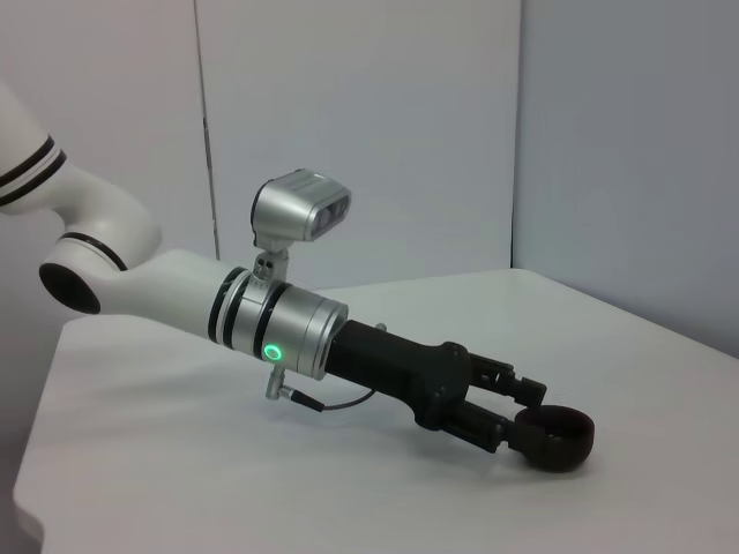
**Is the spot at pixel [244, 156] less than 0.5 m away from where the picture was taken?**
no

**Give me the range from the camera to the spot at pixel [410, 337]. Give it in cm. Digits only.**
71.5

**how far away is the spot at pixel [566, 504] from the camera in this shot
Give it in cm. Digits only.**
42.7

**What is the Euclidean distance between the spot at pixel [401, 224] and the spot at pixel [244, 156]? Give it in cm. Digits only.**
21.9

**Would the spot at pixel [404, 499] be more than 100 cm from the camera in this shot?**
no

